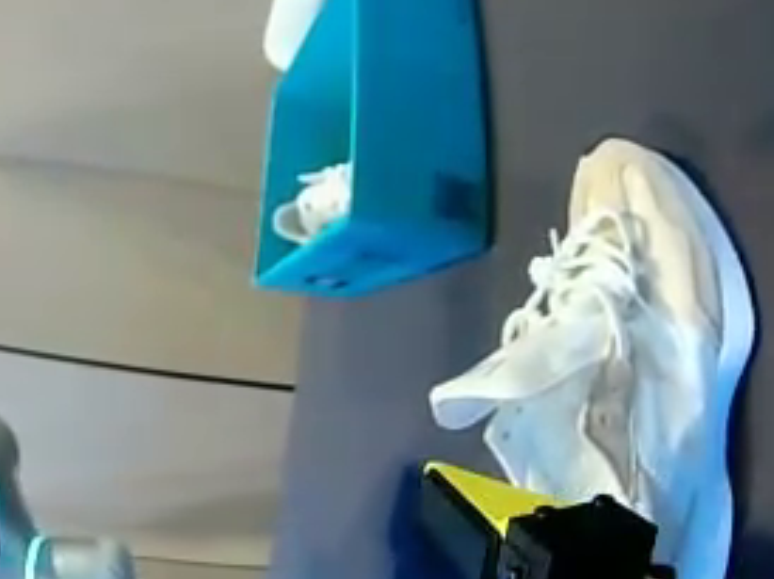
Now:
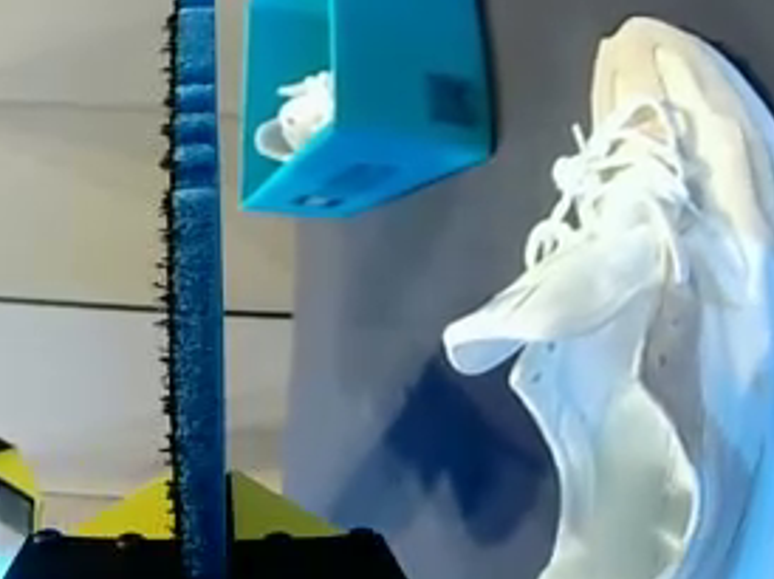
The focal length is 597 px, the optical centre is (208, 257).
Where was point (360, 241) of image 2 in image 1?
[363, 320]
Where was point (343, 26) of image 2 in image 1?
[363, 126]
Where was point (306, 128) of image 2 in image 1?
[322, 214]
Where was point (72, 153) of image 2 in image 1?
[89, 215]
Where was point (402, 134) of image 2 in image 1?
[409, 225]
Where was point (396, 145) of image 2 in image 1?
[403, 235]
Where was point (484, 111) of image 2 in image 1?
[483, 209]
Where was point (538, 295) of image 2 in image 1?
[504, 366]
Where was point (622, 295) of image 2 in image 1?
[569, 368]
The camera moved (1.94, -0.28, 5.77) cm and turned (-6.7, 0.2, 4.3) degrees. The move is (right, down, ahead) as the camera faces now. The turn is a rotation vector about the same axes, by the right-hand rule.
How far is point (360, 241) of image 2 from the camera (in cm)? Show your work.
In image 1: (363, 320)
Lens distortion: small
With the camera's turn undone = (363, 320) rotated by (6.7, -0.2, -4.3) degrees = (362, 238)
Shift in y = 238 − 241 = -3 px, too small to triangulate
Estimated depth ≈ 71.5 cm
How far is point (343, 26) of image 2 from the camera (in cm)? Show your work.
In image 1: (363, 126)
Lens distortion: too large to triangulate
Estimated depth ≈ 42.0 cm
